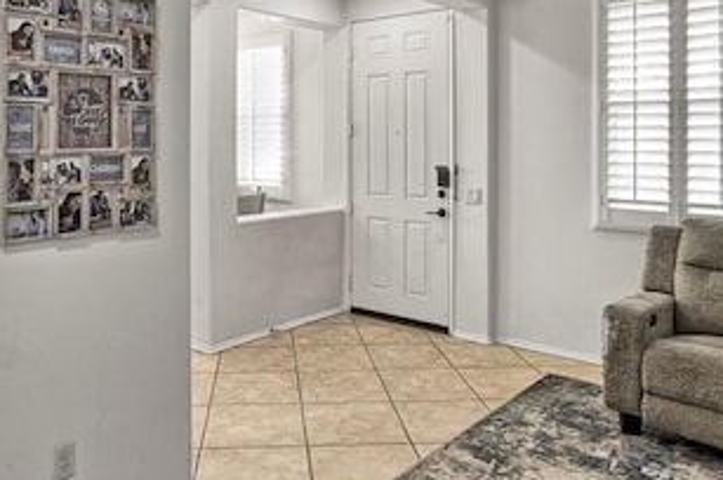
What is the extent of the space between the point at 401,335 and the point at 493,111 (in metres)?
1.71

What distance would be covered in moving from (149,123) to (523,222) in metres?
3.01

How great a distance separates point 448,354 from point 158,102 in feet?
9.49

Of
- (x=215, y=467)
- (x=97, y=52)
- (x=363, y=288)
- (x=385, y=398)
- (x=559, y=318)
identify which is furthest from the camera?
(x=363, y=288)

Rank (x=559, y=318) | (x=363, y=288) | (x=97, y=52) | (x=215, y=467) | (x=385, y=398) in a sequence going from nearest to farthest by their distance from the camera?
1. (x=97, y=52)
2. (x=215, y=467)
3. (x=385, y=398)
4. (x=559, y=318)
5. (x=363, y=288)

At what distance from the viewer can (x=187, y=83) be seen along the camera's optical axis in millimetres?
2597

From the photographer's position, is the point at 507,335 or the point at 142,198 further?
the point at 507,335

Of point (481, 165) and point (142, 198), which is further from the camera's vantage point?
point (481, 165)

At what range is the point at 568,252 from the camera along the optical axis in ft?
15.3

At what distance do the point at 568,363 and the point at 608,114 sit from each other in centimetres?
157

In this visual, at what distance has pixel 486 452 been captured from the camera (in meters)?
3.34

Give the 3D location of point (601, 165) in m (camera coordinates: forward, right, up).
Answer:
(4.46, 1.48, 0.49)

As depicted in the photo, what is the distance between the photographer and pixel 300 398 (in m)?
3.89

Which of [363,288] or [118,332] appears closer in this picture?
[118,332]

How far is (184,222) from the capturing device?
105 inches

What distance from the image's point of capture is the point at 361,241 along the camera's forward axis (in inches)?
221

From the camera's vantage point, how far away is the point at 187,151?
2631mm

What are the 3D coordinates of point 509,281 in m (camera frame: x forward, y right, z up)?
(4.94, 0.99, -0.25)

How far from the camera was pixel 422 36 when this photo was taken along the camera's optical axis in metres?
5.05

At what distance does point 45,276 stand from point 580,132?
3415 mm

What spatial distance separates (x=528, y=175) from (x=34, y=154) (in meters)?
3.40

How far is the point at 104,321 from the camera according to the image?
2418 millimetres

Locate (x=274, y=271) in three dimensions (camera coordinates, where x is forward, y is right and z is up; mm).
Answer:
(5045, -640, -206)
